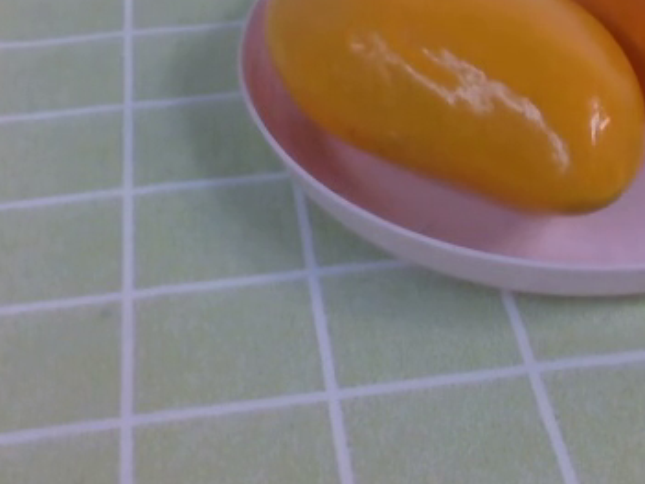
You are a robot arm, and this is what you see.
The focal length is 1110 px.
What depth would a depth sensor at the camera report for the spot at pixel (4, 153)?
325 millimetres

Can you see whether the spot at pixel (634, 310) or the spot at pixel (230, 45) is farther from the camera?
the spot at pixel (230, 45)

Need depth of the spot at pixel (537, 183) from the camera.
259 millimetres

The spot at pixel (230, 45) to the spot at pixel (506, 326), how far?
143 millimetres

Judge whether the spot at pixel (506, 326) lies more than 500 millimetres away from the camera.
no

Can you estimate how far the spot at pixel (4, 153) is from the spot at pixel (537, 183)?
158 millimetres

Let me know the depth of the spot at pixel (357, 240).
294 millimetres

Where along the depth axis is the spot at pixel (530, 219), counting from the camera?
294 millimetres

